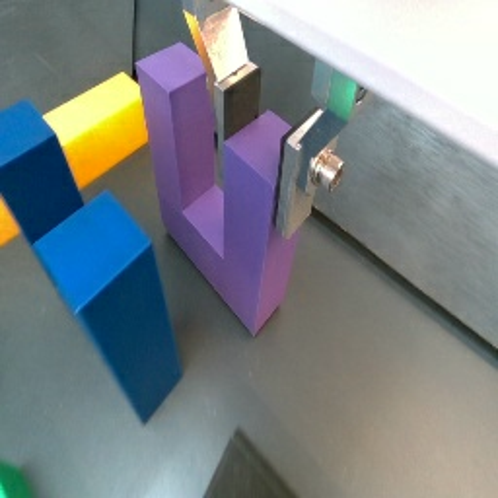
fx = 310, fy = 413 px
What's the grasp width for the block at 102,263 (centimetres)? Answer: Close to 3.0 centimetres.
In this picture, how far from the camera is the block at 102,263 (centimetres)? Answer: 10.5 centimetres or so.
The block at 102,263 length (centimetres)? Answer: It comes to about 10.0 centimetres.
